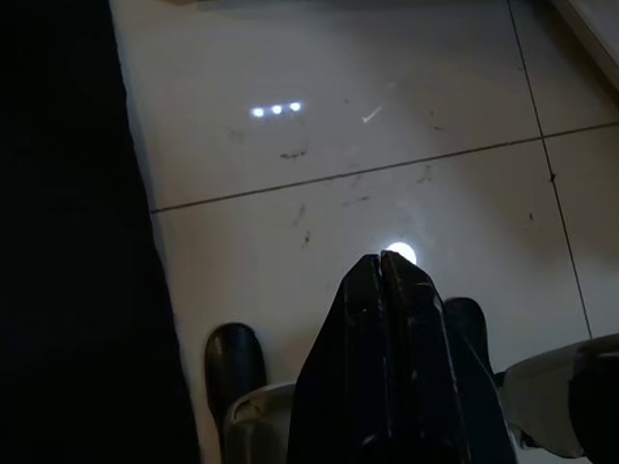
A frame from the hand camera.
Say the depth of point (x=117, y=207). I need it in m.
0.59 m
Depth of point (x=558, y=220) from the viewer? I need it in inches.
29 in
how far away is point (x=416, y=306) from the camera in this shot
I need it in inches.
3 in
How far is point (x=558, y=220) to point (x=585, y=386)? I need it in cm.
43 cm
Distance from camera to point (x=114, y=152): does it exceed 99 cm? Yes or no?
no
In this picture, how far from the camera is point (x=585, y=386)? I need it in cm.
35 cm
